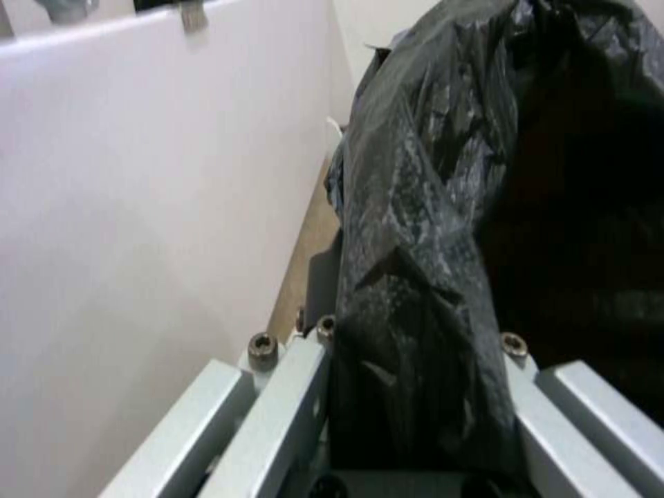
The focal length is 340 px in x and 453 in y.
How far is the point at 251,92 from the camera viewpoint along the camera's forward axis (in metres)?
0.513

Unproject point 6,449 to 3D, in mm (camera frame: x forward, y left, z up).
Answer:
(190, 185, -87)

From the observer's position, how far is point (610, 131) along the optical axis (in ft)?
0.517

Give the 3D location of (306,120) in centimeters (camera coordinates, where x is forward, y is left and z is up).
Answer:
(86.4, 6.5, 24.3)

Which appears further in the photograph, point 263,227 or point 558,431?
point 263,227

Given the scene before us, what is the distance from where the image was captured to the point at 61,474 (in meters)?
0.223

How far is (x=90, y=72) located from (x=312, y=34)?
0.754 m

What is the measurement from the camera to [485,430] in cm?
7.6

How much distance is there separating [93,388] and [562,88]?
0.325 meters

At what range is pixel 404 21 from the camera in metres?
1.062

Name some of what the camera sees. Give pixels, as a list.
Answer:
- bag (429,277)

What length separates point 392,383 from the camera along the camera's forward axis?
0.083 meters

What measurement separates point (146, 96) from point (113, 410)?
19.7 cm

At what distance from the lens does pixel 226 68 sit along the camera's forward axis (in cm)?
43.2

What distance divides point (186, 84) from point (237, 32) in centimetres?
14.8

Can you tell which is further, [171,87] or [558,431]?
[171,87]

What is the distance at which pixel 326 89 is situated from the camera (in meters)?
1.104

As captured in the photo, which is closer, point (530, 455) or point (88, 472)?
point (530, 455)
